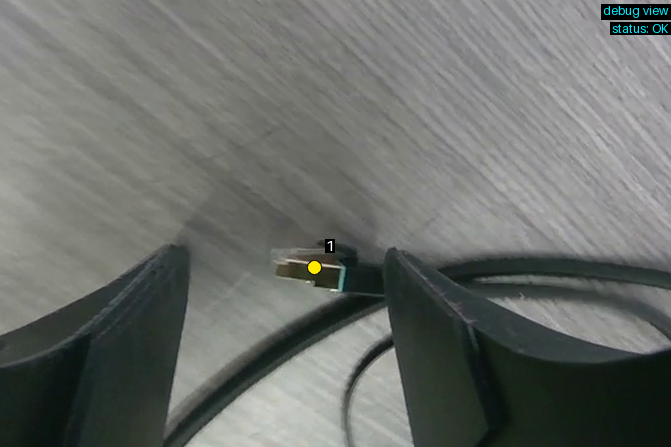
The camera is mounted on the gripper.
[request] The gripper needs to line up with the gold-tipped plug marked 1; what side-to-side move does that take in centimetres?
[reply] 1 centimetre right.
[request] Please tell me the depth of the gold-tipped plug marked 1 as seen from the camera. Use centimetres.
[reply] 16 centimetres.
